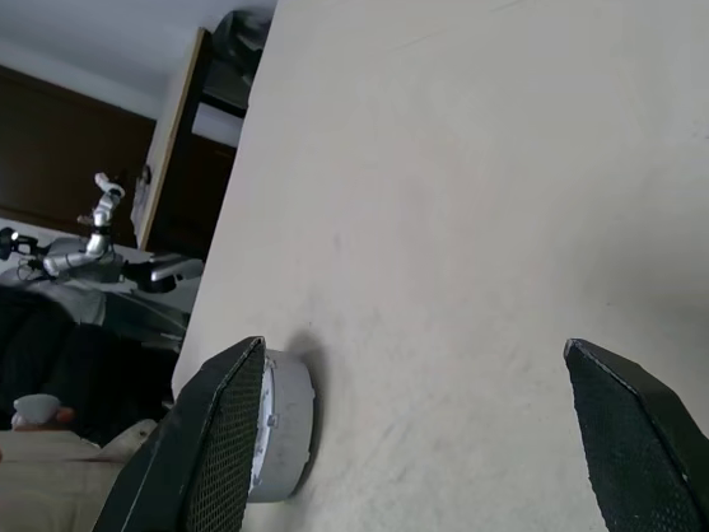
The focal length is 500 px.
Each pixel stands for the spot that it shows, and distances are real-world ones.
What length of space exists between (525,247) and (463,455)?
0.250 feet

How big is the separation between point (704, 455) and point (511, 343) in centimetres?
10.2

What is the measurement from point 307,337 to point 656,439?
252mm

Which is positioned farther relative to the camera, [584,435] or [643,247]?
[643,247]

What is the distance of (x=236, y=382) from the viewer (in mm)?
86

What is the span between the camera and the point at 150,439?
73 millimetres

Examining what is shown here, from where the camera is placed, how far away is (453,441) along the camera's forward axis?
18.1 cm

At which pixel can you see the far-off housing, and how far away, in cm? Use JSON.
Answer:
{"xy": [276, 420], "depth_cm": 26.6}

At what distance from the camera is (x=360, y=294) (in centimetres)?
26.9

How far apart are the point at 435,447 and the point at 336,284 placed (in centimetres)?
13.0

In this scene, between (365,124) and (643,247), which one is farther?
(365,124)

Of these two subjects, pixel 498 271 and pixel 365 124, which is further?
pixel 365 124

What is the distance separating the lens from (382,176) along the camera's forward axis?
29.0 centimetres

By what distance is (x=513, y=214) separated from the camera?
0.186 meters

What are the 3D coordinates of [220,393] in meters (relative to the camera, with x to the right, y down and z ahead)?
(-0.021, 0.021, 0.080)

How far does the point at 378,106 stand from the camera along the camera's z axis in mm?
322

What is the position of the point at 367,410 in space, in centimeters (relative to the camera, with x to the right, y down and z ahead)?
(0.6, 6.8, 23.5)

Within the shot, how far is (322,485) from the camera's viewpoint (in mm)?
253
